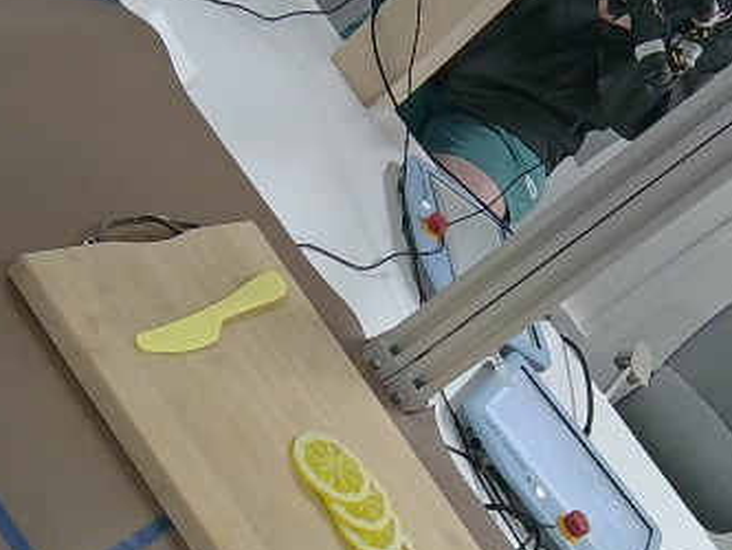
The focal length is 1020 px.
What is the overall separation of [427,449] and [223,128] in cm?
48.4

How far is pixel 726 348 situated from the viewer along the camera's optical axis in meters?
2.213

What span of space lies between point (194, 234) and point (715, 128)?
362 millimetres

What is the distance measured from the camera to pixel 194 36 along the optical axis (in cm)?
120.7

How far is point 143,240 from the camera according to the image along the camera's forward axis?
27.55 inches

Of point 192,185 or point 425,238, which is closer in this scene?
point 192,185

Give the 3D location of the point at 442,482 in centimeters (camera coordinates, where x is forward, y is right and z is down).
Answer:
(78.2, 6.0, 16.2)

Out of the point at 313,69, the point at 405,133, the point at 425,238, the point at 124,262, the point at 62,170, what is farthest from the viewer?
the point at 405,133

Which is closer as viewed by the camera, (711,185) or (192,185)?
(711,185)

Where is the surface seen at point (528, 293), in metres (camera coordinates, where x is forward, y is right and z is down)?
(0.744, 0.120, 0.014)

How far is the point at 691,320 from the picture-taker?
2.606 meters

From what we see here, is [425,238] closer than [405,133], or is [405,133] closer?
[425,238]

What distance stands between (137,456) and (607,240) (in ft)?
1.167

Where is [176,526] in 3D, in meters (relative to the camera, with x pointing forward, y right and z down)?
(0.559, -0.104, 0.139)

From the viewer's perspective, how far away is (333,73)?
1456 millimetres

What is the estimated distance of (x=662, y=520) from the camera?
1.345m

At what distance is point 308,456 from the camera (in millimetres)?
651

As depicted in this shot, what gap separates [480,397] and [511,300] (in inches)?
14.73

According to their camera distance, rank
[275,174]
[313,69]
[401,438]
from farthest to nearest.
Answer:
[313,69] → [275,174] → [401,438]

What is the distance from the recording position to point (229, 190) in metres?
0.829

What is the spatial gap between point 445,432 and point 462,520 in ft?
0.919

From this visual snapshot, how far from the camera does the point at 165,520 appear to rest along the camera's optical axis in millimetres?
560

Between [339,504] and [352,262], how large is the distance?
53.7 centimetres
